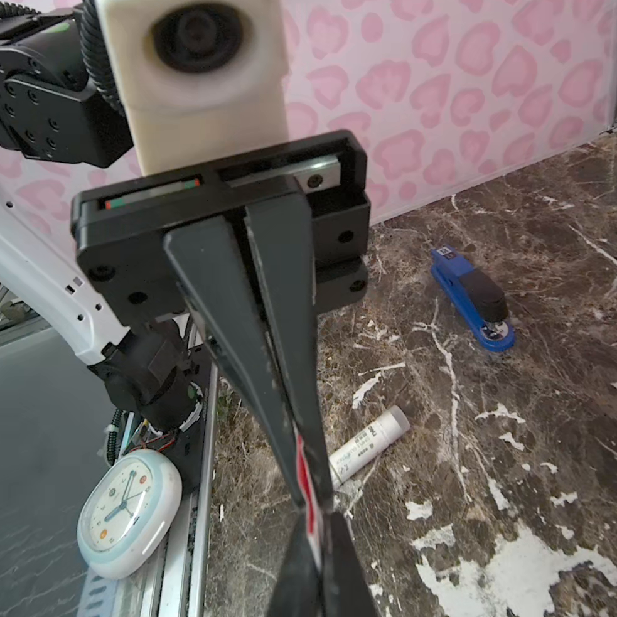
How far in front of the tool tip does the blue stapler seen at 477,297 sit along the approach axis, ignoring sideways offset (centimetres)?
It's 31.4 centimetres.
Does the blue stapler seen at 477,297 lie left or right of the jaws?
right
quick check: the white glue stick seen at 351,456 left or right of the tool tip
I'm going with right.
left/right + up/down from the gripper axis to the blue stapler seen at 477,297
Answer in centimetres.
Shift 17.2 centimetres right and 14.3 centimetres down.
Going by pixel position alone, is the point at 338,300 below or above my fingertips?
The point at 338,300 appears above the fingertips in the photo.
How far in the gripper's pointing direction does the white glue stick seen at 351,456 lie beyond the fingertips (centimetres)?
The white glue stick seen at 351,456: 21.7 centimetres.
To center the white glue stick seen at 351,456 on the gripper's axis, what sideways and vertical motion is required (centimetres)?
You'd move 3.6 centimetres right and 24.8 centimetres down.
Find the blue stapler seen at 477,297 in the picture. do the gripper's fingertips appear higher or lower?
The gripper's fingertips are lower in the picture.
